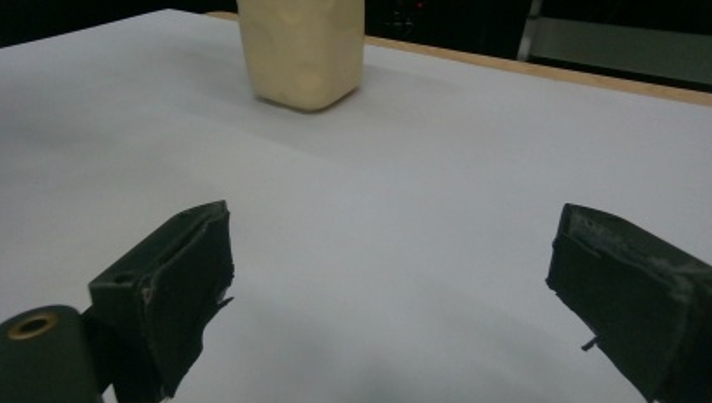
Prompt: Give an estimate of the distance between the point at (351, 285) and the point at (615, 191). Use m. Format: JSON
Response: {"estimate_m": 0.176}

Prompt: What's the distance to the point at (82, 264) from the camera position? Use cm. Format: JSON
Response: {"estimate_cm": 18.9}

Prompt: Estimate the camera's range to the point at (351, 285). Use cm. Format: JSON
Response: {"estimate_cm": 17.8}

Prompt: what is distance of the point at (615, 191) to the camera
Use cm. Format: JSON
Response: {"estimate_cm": 23.2}

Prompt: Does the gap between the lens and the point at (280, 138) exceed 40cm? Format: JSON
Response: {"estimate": false}

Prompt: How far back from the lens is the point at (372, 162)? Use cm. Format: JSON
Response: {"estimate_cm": 26.0}

